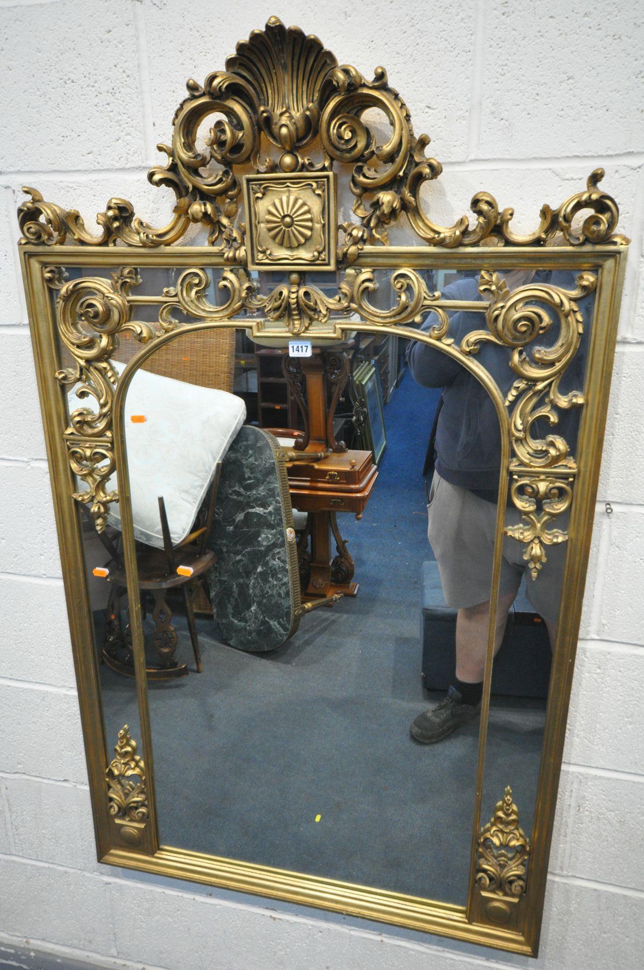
Query: Depth comparison between point (476, 327) and the mirror glass seen at (328, 588): which is farther?
Result: The mirror glass seen at (328, 588).
Query: is the gilt wood mirror seen at (324, 500) closer than 400 centimetres to the camera
Result: Yes.
Query: Can you tell how far the gilt frame seen at (317, 317) is from the camera, in centimetres? No need to be exact. Don't use digits.
Result: One hundred fifty-five centimetres.
Query: how far the gilt wood mirror seen at (324, 500) from point (632, 429)
In centimetres, please. No need to be exact. Don't use digits.
Result: Fifty-five centimetres.
Query: what depth is point (552, 597) at
In centimetres, please. No need to be exact. Don't use digits.
Result: One hundred fifty-nine centimetres.
Query: Can you estimate how far the gilt frame seen at (317, 317) is from the mirror glass seen at (328, 588), in centimetres? No need to be exact. Don't use digits.
Result: Fifty-one centimetres.
Query: Report the point-to-point distance between point (552, 597) and point (74, 347). In centimetres, please. No need to be exact. Don't use digits.
Result: Ninety-five centimetres.
Query: Can you tell how far point (632, 429) is from the camera, in centimetres? No need to be exact. Don't use digits.
Result: One hundred fifty-two centimetres.
